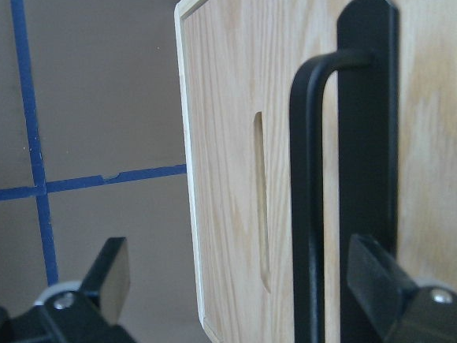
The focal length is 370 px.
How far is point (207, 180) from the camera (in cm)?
33.4
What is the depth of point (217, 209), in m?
0.319
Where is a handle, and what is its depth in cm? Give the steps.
Position in the image: (365, 59)
Endpoints: (290, 171), (395, 171)
Apparent span = 395 - 290 = 105 px
Real span ≈ 4.1 cm
Depth = focal length * real span / apparent span = 370 * 4.1 / 105 = 14.4 cm
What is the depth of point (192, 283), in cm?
39.7
